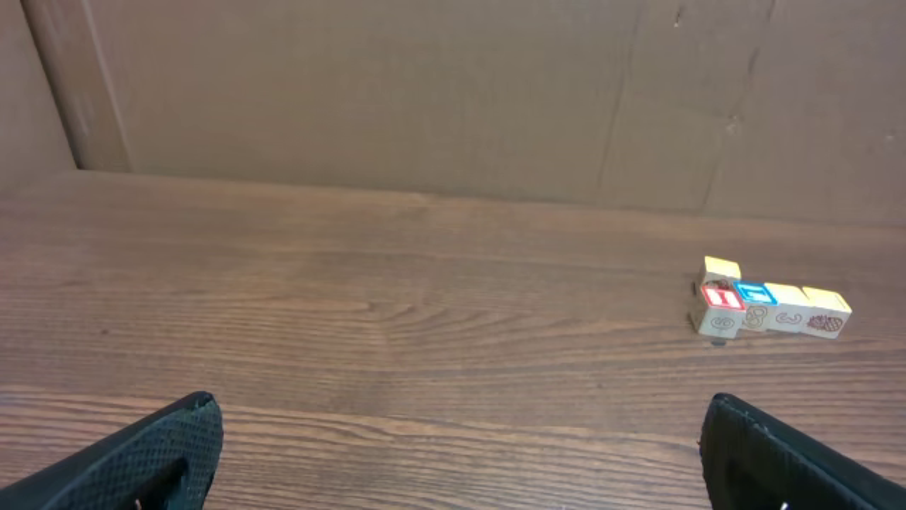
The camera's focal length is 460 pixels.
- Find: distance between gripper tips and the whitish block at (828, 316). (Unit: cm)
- approx. 43.4 cm
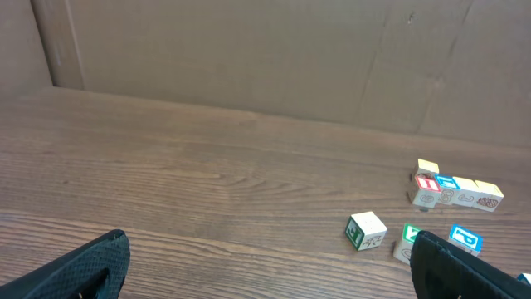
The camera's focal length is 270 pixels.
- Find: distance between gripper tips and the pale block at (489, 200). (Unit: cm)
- approx. 43.8 cm
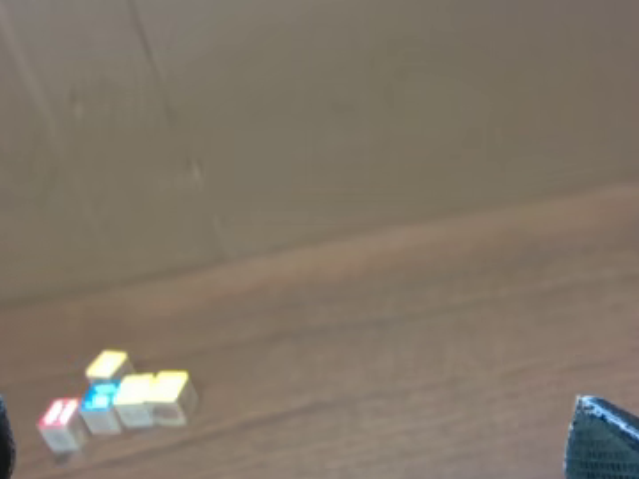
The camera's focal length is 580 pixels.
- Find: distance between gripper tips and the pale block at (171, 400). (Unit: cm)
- approx. 40.4 cm
